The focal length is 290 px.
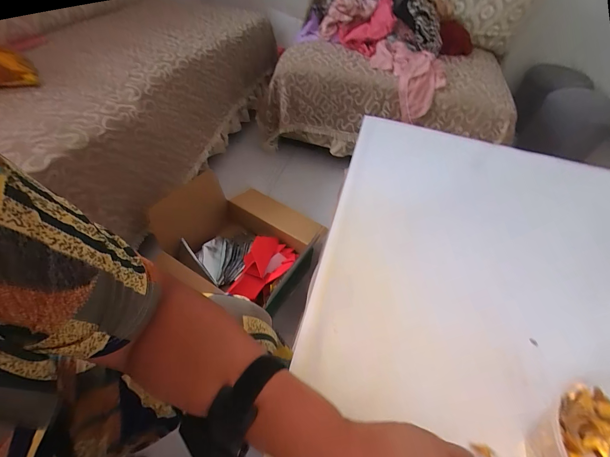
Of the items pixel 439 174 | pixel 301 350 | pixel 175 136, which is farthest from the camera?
pixel 175 136

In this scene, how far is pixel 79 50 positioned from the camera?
85.9cm

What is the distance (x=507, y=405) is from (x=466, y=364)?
0.06 meters

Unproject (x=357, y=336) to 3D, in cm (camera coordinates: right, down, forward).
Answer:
(6.8, 14.0, 37.8)

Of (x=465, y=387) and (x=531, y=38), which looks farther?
(x=531, y=38)

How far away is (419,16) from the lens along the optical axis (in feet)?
3.32

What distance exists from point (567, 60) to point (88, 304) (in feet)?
6.16

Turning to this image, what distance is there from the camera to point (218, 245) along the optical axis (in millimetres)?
946

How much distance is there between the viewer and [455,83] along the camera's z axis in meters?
1.00

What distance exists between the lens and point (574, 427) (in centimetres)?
27.8

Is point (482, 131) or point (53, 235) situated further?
point (482, 131)

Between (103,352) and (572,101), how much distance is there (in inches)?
73.86

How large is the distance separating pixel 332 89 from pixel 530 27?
2.808ft

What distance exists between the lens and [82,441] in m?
0.32

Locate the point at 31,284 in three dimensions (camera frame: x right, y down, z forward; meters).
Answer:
(-0.172, 0.035, 0.182)

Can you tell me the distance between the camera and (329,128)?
122.1 centimetres

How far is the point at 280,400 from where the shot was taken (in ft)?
0.78

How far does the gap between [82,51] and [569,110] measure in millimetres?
1941

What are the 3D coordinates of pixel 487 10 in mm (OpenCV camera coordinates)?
(688, -820, 1102)

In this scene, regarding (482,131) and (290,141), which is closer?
(482,131)

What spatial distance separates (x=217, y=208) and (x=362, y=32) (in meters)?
0.87

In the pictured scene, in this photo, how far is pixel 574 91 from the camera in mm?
1303

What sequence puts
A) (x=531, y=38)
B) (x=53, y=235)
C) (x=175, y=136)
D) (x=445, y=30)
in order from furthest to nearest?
(x=531, y=38), (x=445, y=30), (x=175, y=136), (x=53, y=235)
